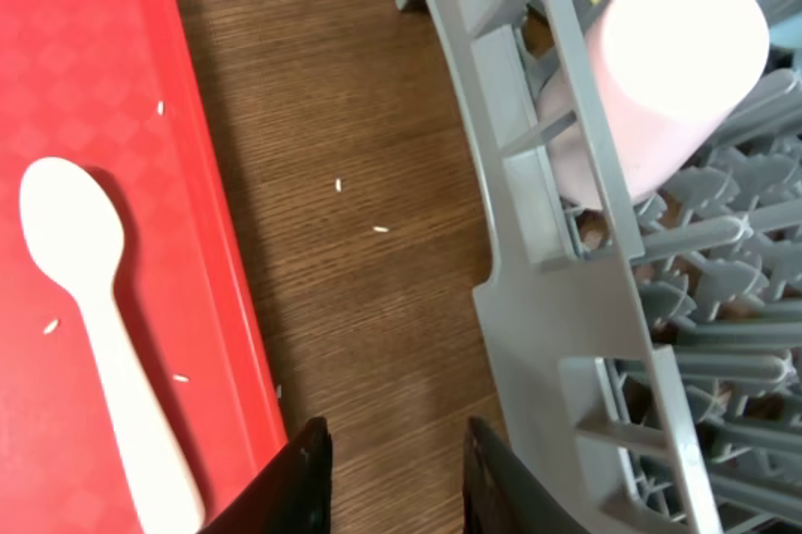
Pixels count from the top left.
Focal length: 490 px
Getting the fingertips onto the red tray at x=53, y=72 requires moving 150 mm left, 58 mm up and 152 mm forward.
In the eye-in-hand camera, the up/down gap between the gripper's aim and the white plastic spoon is 2 mm up.
To line the gripper up with the white plastic spoon, it needs to move 130 mm left.
